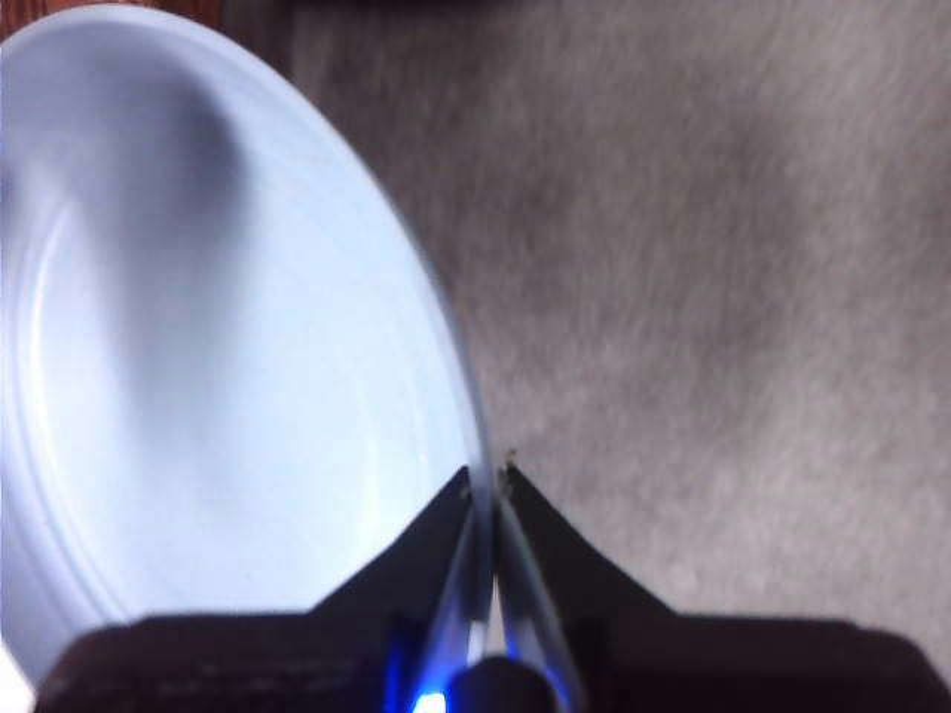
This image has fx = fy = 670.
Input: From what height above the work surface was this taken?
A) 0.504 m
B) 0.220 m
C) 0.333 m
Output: B
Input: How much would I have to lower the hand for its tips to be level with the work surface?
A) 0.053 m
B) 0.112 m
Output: B
